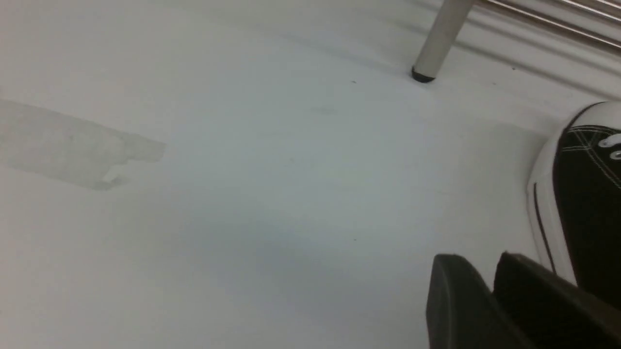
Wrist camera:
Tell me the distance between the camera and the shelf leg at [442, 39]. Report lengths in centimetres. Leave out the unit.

35.0

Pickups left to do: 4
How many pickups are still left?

4 pickups

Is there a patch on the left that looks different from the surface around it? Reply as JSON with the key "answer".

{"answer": "yes"}

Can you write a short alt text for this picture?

A metal leg with a black foot stands on a pale floor, with a black and white object at the right edge.

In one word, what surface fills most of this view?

Floor

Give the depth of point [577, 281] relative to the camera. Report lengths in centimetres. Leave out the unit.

23.9

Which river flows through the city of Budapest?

The Danube

